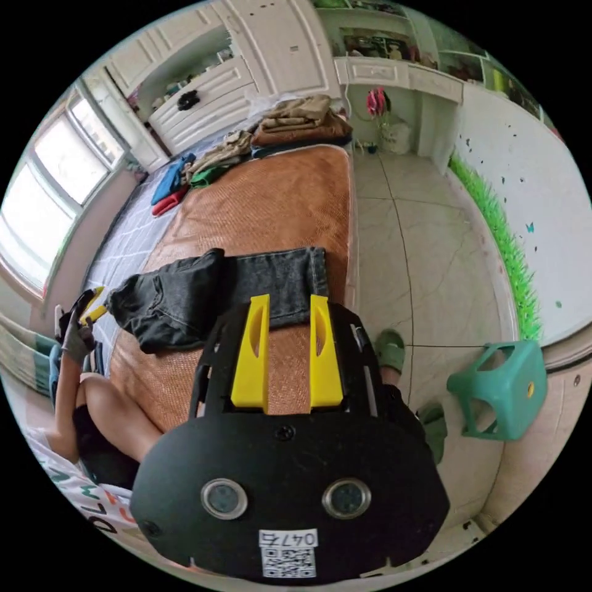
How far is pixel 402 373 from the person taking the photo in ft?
2.199

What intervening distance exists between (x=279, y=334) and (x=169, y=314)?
24.1 centimetres

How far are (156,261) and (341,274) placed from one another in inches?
25.05

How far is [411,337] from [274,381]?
746 mm

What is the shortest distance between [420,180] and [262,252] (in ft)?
5.136

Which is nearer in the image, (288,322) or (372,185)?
(288,322)

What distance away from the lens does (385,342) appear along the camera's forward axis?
702 mm

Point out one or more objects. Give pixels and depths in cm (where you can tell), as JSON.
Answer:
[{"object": "tiled floor", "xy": [431, 278], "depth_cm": 76.9}, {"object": "green plastic stool", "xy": [501, 389]}, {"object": "woven orange-brown mat", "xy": [271, 205], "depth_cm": 42.5}]

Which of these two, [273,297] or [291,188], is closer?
[273,297]

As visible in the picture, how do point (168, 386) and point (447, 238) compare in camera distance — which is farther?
point (447, 238)

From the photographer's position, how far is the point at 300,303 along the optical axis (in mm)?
281

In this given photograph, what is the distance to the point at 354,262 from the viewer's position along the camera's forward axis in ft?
1.027

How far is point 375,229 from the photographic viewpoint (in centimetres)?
95.1

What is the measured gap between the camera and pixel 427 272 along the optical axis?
78.8 centimetres

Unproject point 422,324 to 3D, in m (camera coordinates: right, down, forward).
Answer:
(0.611, 0.111, 0.715)

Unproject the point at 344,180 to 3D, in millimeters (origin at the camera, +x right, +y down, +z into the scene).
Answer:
(132, -341, 412)

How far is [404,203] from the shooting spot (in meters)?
0.974

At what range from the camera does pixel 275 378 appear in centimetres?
24.1
